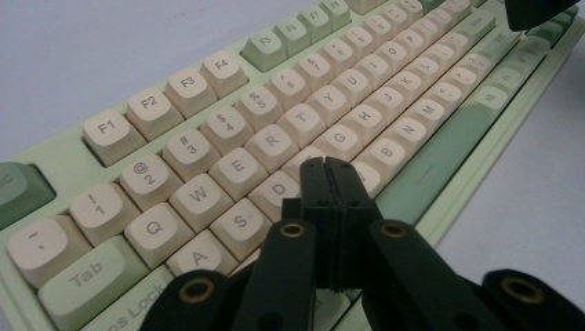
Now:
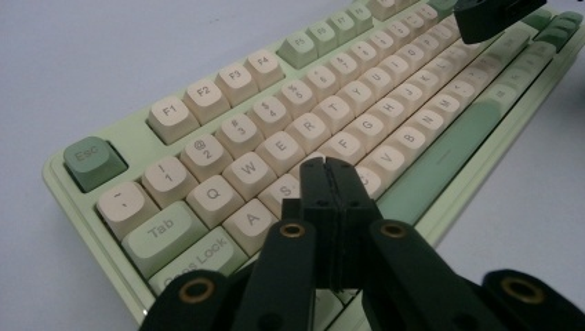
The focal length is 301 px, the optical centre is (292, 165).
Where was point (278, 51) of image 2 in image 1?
[241, 52]
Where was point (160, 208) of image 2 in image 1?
[92, 247]
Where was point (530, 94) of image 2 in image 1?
[522, 96]
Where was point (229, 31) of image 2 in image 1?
[196, 26]
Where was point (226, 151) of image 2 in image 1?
[174, 173]
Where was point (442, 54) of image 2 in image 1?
[426, 52]
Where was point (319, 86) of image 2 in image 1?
[285, 92]
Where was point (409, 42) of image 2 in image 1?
[390, 38]
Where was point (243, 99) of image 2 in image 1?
[199, 110]
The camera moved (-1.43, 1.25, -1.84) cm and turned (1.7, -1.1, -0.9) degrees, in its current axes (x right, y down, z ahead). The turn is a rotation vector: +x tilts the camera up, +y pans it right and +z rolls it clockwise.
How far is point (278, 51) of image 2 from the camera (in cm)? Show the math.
In image 1: (241, 52)
Lens distortion: small
With the camera's turn undone = (241, 52) rotated by (-1.7, 1.1, 0.9) degrees = (249, 62)
Parallax in x = 249 - 278 = -29 px
Pixels from centre = 249 - 292 = -43 px
Depth = (focal length * move right - pixels from centre * move ahead) / parallax = (301 * (-1.43) - (-43) * (-1.84)) / (-29) = (-430.43 - 79.12) / (-29) = -509.55 / (-29) = 17.6 cm
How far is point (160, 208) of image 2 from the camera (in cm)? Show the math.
In image 1: (92, 247)
Lens distortion: small
With the camera's turn undone = (92, 247) rotated by (-1.7, 1.1, 0.9) degrees = (97, 252)
Parallax in x = 97 - 160 = -63 px
Pixels from centre = 97 - 292 = -195 px
Depth = (focal length * move right - pixels from centre * move ahead) / parallax = (301 * (-1.43) - (-195) * (-1.84)) / (-63) = (-430.43 - 358.8) / (-63) = -789.23 / (-63) = 12.5 cm
